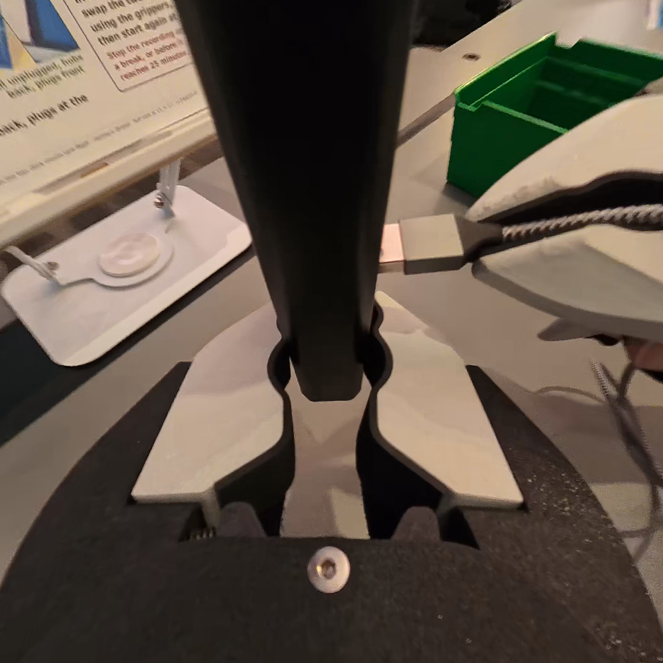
In this image, the depth of the surface at (x=78, y=22) is roughly 203 millimeters.
The surface at (x=511, y=498) appears at a camera distance of 63 millimeters.
The nearer to the camera, of the surface at (x=318, y=405) and the surface at (x=295, y=328), is the surface at (x=295, y=328).
The distance between the lens and the surface at (x=140, y=385) is 298 millimeters.
The camera is separated from the surface at (x=46, y=404) by 293 millimeters.
